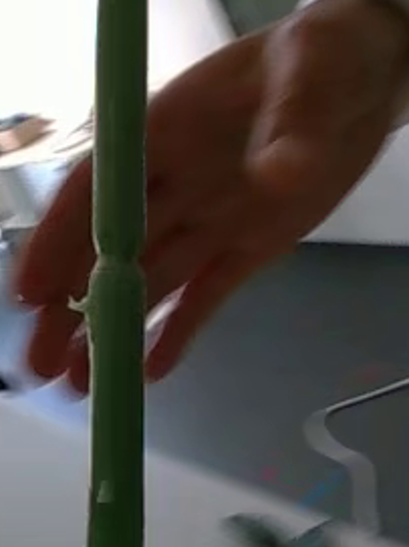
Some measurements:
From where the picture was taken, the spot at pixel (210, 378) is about 247cm away.
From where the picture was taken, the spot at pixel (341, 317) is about 248cm away.
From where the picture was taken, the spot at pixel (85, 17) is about 299cm away.
